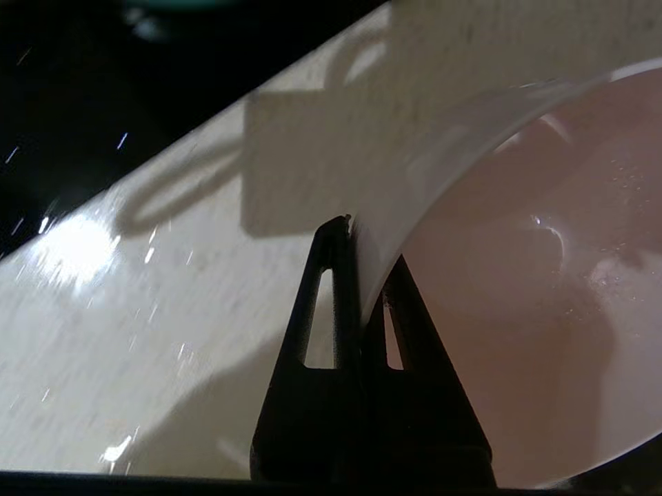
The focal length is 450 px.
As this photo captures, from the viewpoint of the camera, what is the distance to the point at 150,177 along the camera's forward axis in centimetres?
18.3

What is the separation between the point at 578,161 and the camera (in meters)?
0.15

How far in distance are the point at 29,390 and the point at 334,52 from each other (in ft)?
0.67

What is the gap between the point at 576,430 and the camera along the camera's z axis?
0.504ft

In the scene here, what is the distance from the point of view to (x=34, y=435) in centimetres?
20.8

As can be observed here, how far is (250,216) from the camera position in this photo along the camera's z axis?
0.20 meters

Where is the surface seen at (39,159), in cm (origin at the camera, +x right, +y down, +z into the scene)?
(-11.5, -3.5, 17.1)

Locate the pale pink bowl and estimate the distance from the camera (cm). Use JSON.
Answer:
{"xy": [552, 275], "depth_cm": 17.2}

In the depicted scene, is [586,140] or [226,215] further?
[226,215]

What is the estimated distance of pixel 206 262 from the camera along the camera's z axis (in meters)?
0.20

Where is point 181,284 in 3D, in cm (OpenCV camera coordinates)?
(-6.8, 1.7, 20.1)

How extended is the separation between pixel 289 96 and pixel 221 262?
78 millimetres

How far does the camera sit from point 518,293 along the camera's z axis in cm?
17.3

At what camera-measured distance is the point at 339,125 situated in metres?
0.20

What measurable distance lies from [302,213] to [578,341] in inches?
4.72

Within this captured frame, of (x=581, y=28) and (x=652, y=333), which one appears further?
(x=581, y=28)

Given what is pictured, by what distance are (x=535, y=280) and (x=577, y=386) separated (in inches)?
1.54
